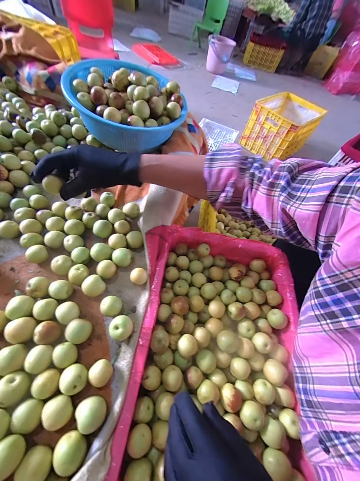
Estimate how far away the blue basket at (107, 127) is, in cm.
44.9
